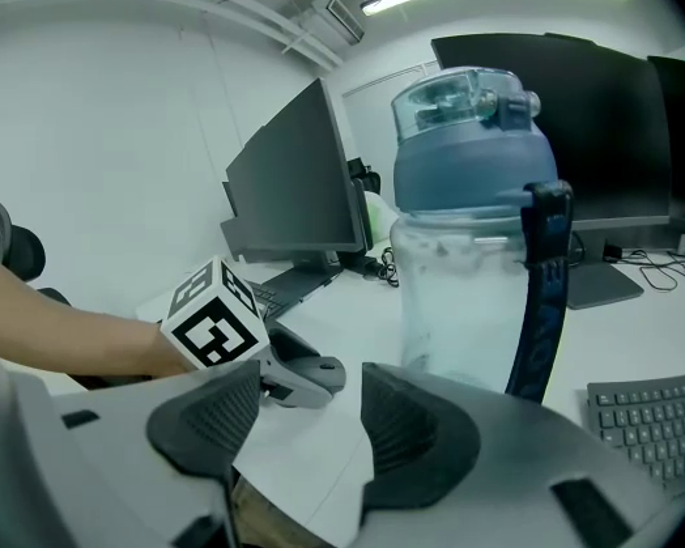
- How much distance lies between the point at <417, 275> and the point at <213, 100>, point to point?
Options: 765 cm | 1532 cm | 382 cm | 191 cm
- 191 cm
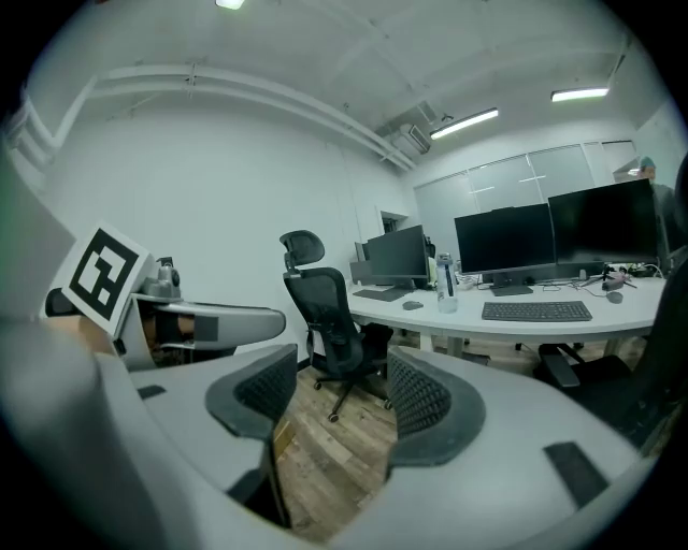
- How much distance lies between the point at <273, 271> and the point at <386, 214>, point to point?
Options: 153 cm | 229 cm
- 229 cm
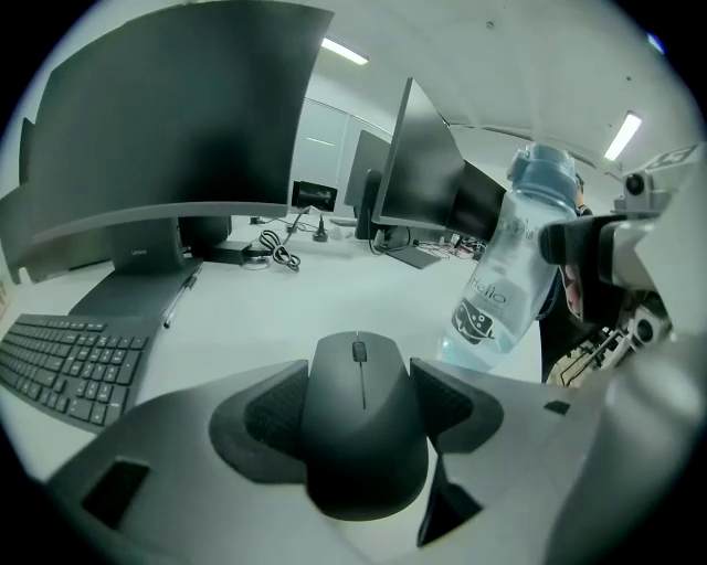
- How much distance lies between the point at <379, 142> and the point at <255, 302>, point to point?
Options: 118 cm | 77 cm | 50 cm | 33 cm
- 77 cm
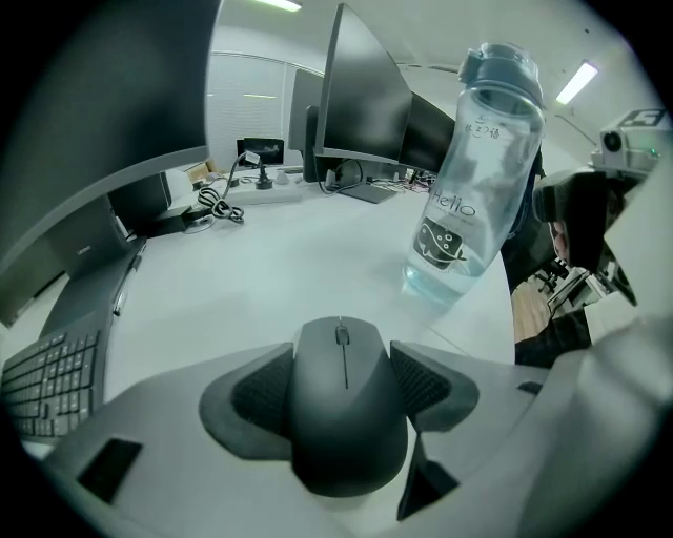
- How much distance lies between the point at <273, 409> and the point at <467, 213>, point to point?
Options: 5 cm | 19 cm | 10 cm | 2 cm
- 19 cm
